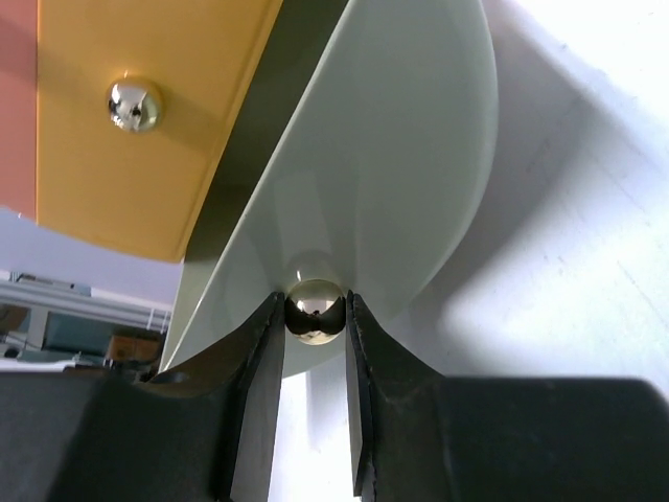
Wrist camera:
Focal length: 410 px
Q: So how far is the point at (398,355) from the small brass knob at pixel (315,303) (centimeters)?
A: ~4.6 cm
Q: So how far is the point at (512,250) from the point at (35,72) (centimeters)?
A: ~20.1 cm
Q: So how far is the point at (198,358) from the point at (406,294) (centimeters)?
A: ~8.3 cm
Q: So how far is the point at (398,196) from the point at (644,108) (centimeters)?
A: ~7.4 cm
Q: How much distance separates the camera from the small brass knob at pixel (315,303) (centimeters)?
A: ~13.2 cm
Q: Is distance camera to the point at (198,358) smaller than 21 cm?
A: yes
